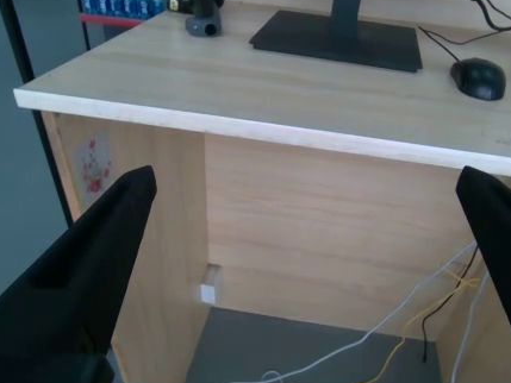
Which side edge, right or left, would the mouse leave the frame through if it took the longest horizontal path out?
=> left
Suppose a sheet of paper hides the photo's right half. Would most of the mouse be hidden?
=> yes
